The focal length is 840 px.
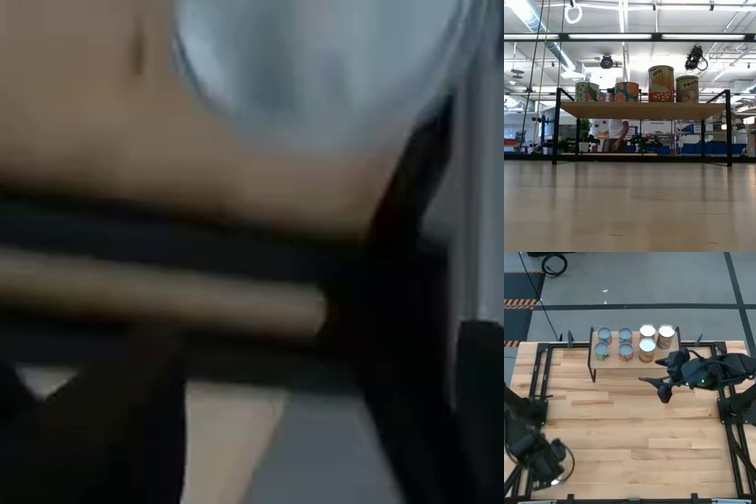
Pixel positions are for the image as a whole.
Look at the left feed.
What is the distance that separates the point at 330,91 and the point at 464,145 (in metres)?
0.127

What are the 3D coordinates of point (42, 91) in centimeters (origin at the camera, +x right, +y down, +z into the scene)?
(-7.3, -5.7, 29.1)

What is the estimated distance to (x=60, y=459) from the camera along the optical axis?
0.067 m

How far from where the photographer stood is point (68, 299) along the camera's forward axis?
1.126ft

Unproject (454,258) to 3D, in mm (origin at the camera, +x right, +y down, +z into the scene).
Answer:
(74, 2, 305)

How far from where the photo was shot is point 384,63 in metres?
0.193

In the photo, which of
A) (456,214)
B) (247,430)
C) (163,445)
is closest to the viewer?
(163,445)

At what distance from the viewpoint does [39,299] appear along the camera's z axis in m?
0.341

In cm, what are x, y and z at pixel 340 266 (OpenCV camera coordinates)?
(3.8, 0.6, 35.6)

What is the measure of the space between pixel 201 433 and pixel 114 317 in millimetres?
84

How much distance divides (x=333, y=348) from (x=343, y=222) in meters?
0.058

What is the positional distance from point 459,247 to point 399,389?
0.055 meters

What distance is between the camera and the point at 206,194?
331 mm

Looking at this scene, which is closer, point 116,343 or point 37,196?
point 37,196

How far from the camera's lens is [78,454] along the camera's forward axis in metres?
0.068

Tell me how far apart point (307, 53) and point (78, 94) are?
0.426 ft

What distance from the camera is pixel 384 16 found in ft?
0.614

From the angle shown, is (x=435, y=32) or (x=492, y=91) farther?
(x=492, y=91)

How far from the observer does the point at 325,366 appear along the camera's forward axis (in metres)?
0.378

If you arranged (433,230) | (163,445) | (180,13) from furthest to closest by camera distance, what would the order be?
(433,230)
(180,13)
(163,445)

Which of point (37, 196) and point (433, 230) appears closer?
point (37, 196)

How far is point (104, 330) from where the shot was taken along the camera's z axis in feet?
1.139

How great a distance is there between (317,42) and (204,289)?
0.178 m
